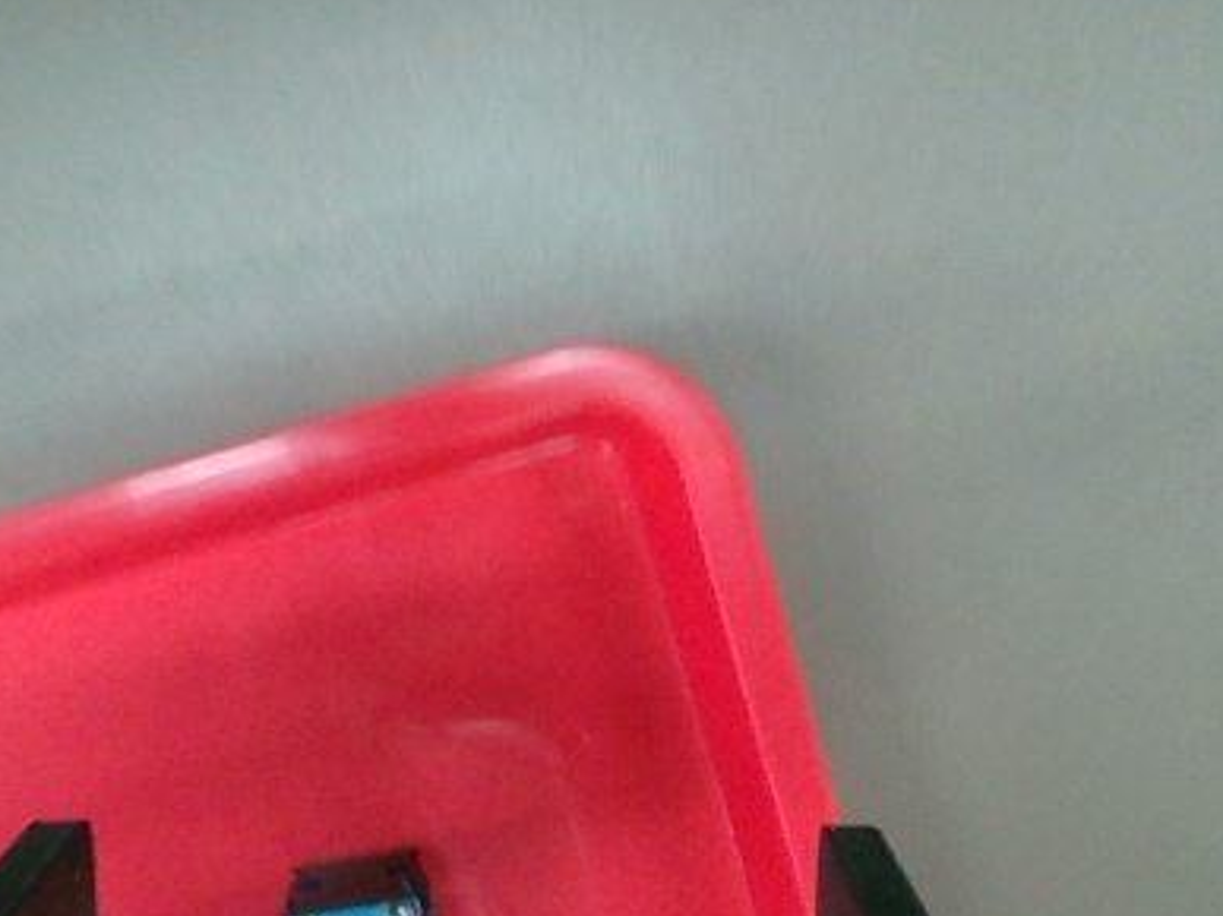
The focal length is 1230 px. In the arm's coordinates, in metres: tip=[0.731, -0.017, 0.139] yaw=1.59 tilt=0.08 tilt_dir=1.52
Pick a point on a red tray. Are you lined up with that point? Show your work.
Red tray: at (459, 620)
Spot straight below the gripper: (448, 583)
Gap right in the image ≈ 0.003 m
Gap up in the image ≈ -0.010 m
Image right, in the arm's axes = (cos(yaw), sin(yaw)) = (cos(1.59), sin(1.59)) = (-0.019, 1.000)
Image up, in the arm's axes = (-sin(yaw), cos(yaw)) = (-1.000, -0.019)
Move = gap right * image right + gap up * image up = 0.003 * (-0.019, 1.000) + (-0.010) * (-1.000, -0.019) = (0.010, 0.003) m
Target = tip + move = (0.731, -0.017) + (0.010, 0.003) = (0.741, -0.014) m
Distance to move = sqrt(0.010^2 + 0.003^2) = 0.010 m
Lined up (within 0.02 m)? 0.010 < 0.02, so yes
